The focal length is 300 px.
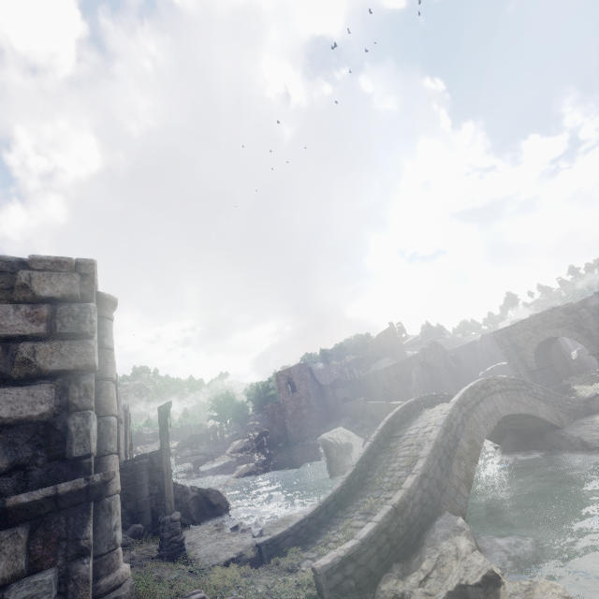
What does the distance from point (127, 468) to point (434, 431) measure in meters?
12.9

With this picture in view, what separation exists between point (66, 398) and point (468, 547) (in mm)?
8753

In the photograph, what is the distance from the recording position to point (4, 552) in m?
3.62

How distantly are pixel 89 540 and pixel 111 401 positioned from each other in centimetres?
208

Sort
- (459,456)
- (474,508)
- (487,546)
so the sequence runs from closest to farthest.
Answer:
(487,546) < (459,456) < (474,508)

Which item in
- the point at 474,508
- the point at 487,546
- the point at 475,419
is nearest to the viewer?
the point at 487,546

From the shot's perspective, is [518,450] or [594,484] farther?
[518,450]

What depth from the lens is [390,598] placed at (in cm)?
657

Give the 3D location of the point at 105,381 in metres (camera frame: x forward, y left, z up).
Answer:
(5.55, 3.60, -1.52)

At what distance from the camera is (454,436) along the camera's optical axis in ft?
35.8

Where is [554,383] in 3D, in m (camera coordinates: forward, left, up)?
(23.59, -20.09, -6.60)

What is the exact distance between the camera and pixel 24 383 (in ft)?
14.7

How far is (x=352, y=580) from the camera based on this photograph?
23.7 feet

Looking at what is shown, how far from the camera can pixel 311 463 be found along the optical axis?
94.7 feet

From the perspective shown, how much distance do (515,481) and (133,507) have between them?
17.9 meters

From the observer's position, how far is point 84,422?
14.9 feet

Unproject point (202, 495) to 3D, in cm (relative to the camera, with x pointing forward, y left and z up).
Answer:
(1752, 567, -1147)

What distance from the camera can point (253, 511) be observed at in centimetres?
1859

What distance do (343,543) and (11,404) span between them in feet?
31.2

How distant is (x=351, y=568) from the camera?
7.33 metres

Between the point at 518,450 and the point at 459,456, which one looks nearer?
the point at 459,456

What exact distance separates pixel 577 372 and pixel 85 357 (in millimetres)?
41643

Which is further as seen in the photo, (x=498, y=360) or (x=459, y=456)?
(x=498, y=360)
